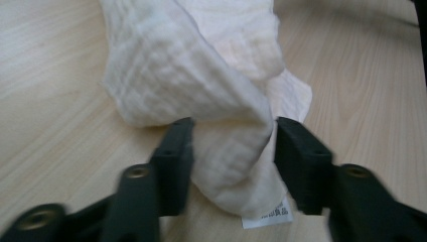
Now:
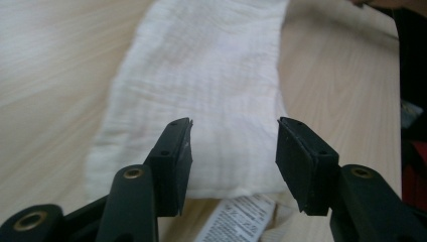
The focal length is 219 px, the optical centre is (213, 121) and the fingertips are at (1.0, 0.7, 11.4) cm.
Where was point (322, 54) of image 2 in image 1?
[323, 58]
